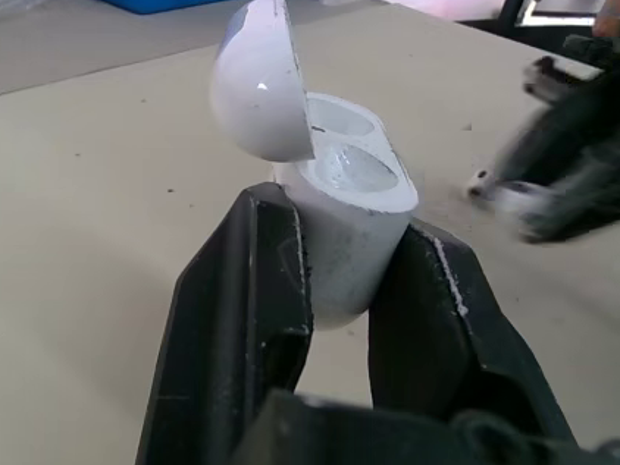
How much distance separates the camera from the spot at pixel (x=476, y=297)?
Answer:
~7.3 cm
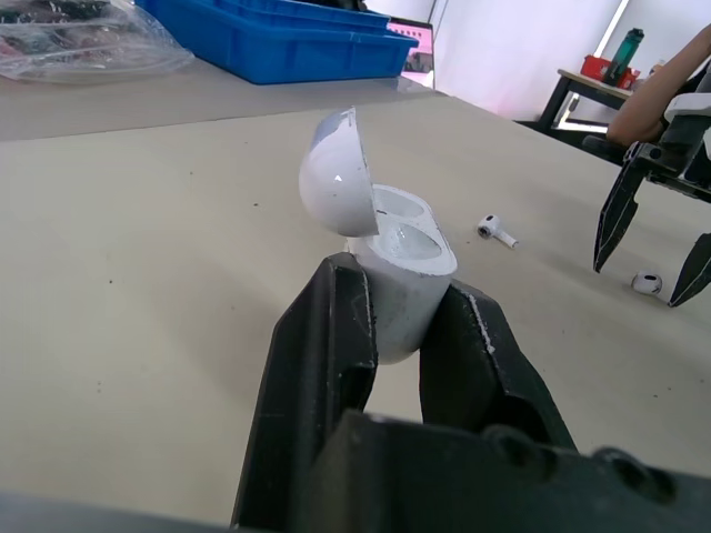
How much distance separates the camera from the spot at pixel (x=454, y=343)?
Answer:
~7.5 cm
